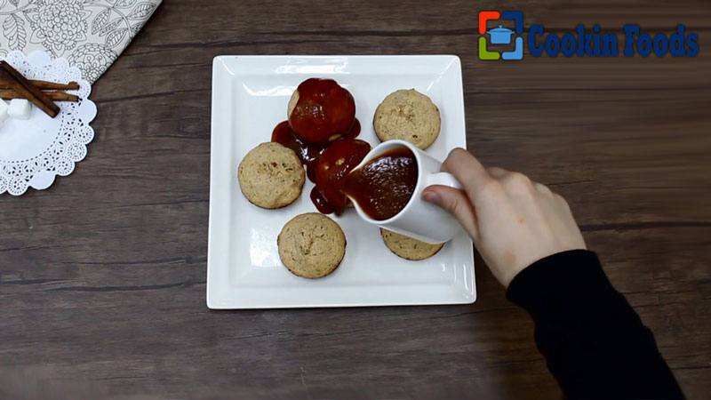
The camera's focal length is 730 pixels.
Operator: I want the one farther from the camera, the point at <570, 52> or the point at <302, 297>.
Robot: The point at <570, 52>
Operator: I want to know how far the round golden cookie at <311, 245> is from the camera.
Robot: 71.7 cm
Operator: how far away is the point at <108, 81> from the camera in this shot
Robot: 80.3 cm
